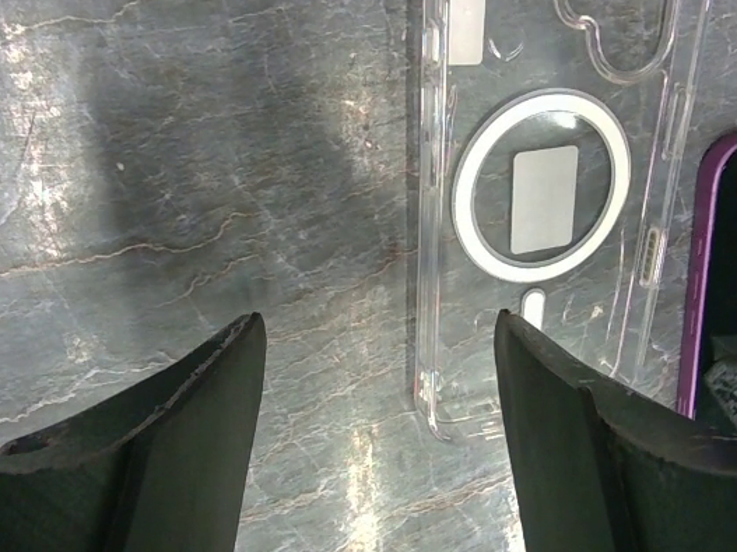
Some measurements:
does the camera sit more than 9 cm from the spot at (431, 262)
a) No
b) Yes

b) Yes

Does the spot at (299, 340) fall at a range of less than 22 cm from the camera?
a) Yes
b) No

a) Yes

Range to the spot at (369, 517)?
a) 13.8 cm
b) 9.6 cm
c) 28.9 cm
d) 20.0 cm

d) 20.0 cm

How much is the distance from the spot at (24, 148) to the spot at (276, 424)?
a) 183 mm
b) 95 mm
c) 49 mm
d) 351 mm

b) 95 mm

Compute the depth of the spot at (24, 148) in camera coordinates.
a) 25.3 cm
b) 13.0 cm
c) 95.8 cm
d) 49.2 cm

b) 13.0 cm

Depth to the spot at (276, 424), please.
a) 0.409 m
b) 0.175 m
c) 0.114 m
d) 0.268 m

b) 0.175 m

